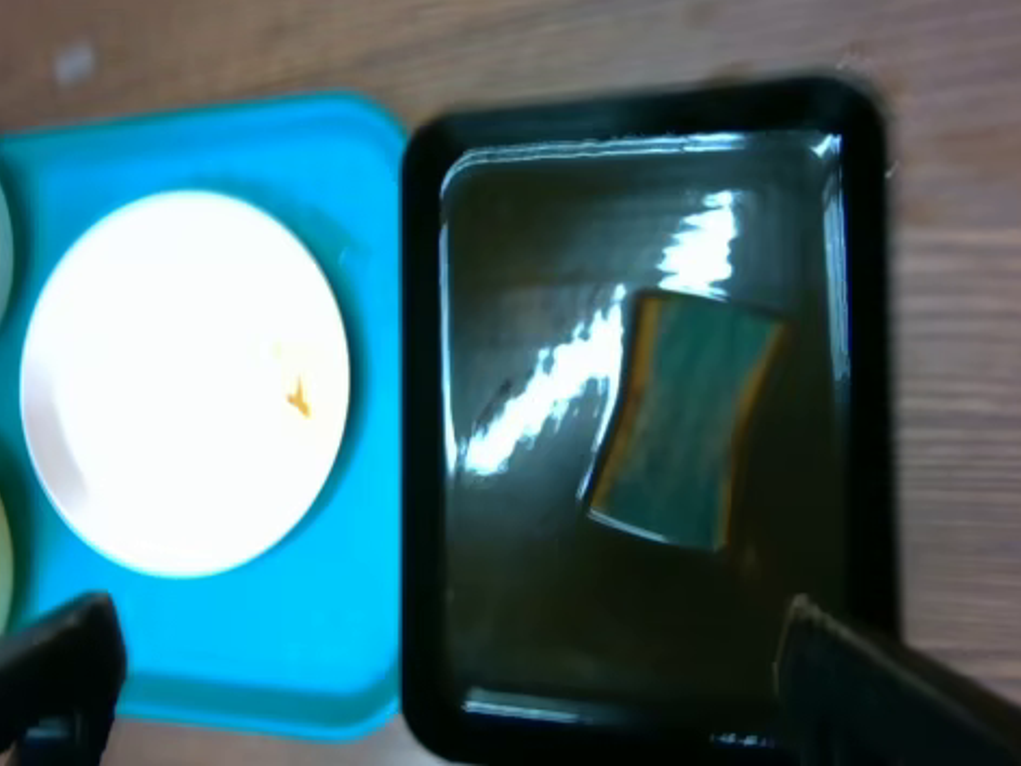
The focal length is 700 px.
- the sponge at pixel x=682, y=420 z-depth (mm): 297
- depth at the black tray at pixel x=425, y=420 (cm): 32.0
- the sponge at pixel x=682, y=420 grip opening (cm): 5.3
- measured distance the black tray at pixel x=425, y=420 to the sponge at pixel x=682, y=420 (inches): 4.4
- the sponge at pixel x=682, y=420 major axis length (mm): 104
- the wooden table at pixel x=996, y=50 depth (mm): 276
